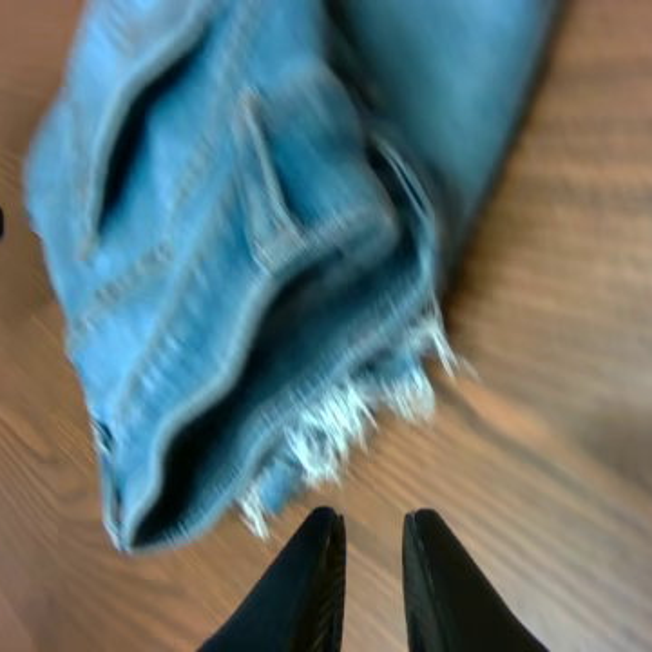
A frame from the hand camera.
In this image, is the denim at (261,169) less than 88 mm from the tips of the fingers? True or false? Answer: false
